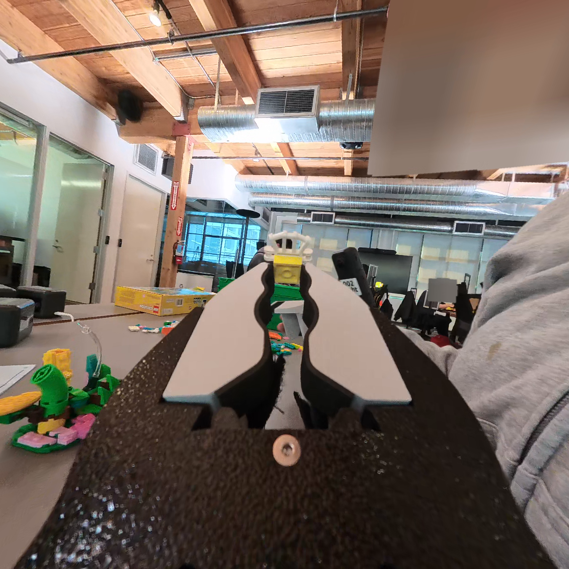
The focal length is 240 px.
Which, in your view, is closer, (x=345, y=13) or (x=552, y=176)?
(x=345, y=13)

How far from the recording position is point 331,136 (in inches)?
109.68

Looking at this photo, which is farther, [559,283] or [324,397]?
[559,283]

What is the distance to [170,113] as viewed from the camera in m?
3.46

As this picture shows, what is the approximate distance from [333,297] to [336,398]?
0.139 feet

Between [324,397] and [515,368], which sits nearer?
[324,397]

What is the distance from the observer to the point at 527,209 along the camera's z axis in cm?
421.5

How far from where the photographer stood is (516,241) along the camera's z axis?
0.26m

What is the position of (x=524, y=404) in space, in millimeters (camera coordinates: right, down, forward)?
(150, 75, 150)

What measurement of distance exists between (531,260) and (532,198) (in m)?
5.50

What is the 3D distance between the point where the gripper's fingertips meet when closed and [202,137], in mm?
4422

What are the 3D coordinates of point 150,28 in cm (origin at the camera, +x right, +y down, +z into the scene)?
(-149.4, -285.8, 266.6)

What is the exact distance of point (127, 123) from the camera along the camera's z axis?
397.0 centimetres

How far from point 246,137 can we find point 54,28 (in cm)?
251.5

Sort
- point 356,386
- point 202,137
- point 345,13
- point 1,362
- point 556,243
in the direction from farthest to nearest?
point 202,137
point 345,13
point 1,362
point 556,243
point 356,386

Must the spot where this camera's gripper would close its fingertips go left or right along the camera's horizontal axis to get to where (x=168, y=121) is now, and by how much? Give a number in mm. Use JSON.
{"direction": "left", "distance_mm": 1834}

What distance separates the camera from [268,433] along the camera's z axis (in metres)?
0.05

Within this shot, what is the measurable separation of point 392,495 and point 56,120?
16.205 feet

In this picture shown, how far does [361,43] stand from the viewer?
2506 millimetres

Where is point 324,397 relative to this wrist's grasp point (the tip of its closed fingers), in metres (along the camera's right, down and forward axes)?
(0.011, 0.043, -0.073)

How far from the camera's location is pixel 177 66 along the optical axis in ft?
10.21

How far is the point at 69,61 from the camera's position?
123.47 inches

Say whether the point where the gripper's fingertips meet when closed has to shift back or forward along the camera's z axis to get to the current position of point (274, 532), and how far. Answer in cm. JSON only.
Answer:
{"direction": "back", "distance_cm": 10.4}

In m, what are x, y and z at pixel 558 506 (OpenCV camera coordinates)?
(0.120, 0.097, 0.104)

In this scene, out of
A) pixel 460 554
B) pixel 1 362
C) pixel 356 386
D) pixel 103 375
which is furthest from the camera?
pixel 1 362

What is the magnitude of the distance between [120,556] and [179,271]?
5.21 metres

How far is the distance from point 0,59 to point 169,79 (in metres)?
1.72
